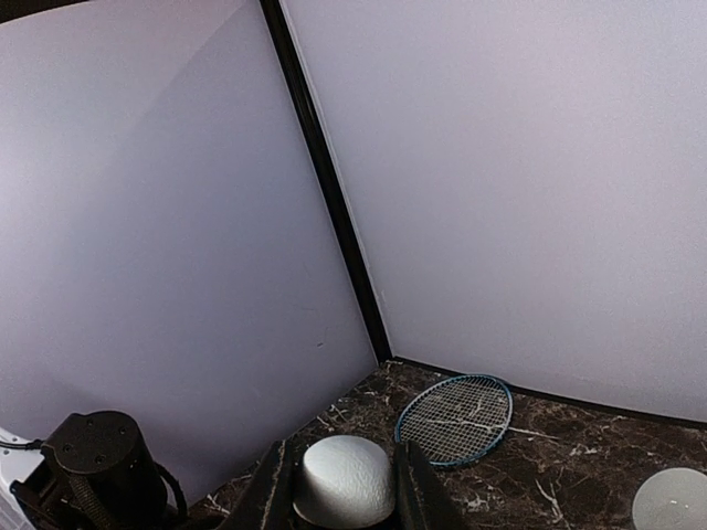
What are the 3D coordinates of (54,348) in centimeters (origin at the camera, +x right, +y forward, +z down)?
(-46.7, 48.0, 13.3)

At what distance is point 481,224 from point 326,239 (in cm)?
35.4

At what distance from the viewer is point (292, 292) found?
2.563ft

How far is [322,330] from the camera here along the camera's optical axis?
83.3 centimetres

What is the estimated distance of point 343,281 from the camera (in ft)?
2.846

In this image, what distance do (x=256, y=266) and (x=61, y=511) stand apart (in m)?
0.575

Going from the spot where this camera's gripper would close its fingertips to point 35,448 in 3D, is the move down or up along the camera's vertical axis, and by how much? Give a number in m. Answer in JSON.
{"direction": "down", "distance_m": 0.103}

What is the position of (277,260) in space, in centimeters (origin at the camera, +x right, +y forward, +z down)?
(-13.2, 75.7, -1.2)

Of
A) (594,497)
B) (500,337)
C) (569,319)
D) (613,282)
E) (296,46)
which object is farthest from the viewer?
(296,46)

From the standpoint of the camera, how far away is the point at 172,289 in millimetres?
617

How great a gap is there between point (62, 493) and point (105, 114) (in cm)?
57.4

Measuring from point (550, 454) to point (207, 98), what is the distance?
84.9 centimetres

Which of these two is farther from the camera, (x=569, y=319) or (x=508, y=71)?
(x=569, y=319)

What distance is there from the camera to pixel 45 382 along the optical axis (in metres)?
0.466

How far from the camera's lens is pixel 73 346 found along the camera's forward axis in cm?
50.1

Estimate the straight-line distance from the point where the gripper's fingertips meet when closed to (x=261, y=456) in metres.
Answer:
0.754

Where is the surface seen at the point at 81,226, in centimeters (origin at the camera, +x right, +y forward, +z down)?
(-42.2, 50.8, -6.3)

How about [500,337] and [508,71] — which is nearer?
[508,71]

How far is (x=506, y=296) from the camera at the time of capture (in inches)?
24.23

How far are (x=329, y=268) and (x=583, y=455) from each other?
0.626 m

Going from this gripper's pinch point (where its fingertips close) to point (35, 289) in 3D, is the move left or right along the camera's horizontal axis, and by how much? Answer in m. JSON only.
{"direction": "left", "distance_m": 0.485}

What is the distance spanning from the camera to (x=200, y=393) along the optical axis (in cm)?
65.1

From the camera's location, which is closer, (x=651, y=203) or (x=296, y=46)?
(x=651, y=203)

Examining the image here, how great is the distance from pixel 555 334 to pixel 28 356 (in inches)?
34.25

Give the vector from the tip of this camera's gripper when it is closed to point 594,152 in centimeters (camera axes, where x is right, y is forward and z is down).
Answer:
(33.6, 32.1, -20.3)

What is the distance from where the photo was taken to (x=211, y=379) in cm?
66.6

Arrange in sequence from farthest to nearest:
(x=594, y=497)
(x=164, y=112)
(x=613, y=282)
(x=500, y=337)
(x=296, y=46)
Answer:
(x=296, y=46), (x=500, y=337), (x=164, y=112), (x=613, y=282), (x=594, y=497)
